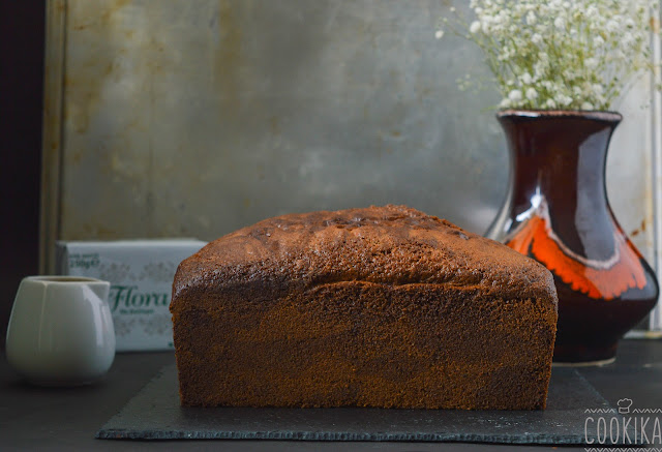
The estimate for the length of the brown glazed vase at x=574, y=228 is 0.15 m.
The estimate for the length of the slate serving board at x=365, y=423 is 0.25 m.
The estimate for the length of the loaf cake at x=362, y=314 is 0.19 m.
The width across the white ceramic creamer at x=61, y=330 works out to 0.06 m.
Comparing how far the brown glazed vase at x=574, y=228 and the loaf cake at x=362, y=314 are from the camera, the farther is the brown glazed vase.
